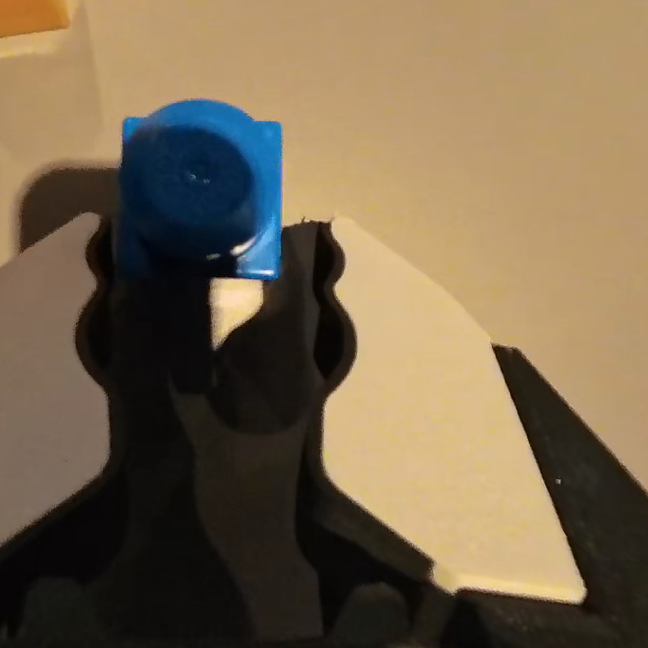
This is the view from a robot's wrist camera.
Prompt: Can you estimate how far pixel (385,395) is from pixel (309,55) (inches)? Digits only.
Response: 4

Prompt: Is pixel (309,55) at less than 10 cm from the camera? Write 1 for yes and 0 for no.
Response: 0

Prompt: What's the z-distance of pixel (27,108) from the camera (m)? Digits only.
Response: 0.14

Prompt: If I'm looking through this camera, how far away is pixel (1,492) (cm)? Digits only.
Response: 6

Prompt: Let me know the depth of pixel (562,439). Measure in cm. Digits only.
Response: 8

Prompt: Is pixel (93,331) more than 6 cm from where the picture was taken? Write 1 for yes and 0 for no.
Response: 1

